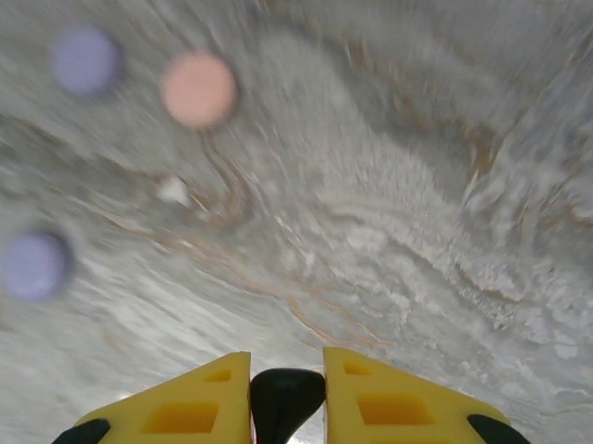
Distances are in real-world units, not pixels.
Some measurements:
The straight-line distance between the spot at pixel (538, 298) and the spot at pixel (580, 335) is 29 millimeters.
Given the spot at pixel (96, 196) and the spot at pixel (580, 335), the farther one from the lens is the spot at pixel (96, 196).
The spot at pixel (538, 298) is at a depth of 246 millimeters.
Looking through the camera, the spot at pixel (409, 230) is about 260 millimeters away.
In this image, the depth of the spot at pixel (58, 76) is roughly 290 millimeters.
